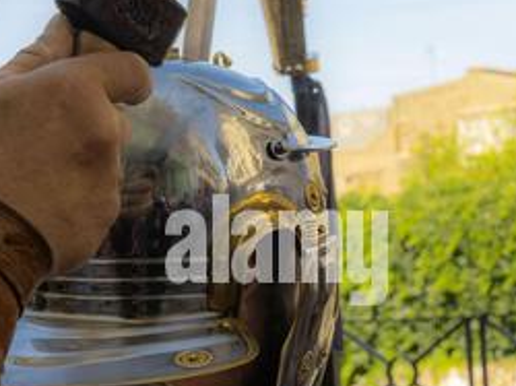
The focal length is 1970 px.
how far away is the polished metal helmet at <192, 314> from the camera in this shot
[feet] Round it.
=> approx. 5 feet
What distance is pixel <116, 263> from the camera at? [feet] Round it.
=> approx. 5 feet
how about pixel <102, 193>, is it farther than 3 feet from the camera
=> yes
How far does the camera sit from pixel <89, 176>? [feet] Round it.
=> approx. 4 feet
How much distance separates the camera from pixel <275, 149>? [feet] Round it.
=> approx. 5 feet
